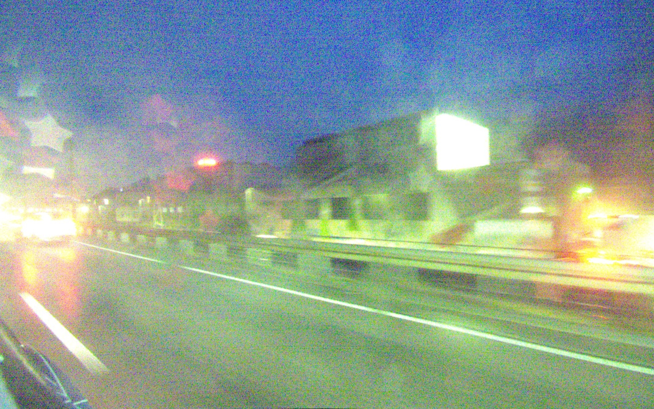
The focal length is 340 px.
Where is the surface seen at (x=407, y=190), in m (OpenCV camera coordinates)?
(8.29, -1.19, 33.00)

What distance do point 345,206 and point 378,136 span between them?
8525 millimetres

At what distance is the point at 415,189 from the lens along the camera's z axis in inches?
1269

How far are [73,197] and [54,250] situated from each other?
33441mm

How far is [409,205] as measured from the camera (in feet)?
108

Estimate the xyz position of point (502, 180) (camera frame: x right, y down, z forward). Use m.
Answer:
(14.12, -1.76, 26.62)

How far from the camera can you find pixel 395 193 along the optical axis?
34.0 m

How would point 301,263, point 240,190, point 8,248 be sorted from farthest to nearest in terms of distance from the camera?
1. point 240,190
2. point 301,263
3. point 8,248

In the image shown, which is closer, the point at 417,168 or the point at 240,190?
the point at 417,168

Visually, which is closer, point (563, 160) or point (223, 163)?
point (223, 163)

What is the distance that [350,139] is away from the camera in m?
38.2

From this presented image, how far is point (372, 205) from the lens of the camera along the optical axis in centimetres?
3596

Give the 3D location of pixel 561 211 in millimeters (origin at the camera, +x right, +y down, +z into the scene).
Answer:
(23556, 791, 33384)

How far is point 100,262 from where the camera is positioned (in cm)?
985

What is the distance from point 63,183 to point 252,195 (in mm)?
40287

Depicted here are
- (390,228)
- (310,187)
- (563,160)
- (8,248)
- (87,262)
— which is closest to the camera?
(87,262)

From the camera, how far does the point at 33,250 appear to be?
12.8 m

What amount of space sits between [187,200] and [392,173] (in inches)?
2097

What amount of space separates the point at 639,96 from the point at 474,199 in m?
21.7

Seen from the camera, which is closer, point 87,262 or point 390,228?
point 87,262

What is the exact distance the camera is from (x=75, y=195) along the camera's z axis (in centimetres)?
4067

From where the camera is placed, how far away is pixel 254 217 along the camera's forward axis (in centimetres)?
5358

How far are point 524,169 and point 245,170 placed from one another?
148 feet
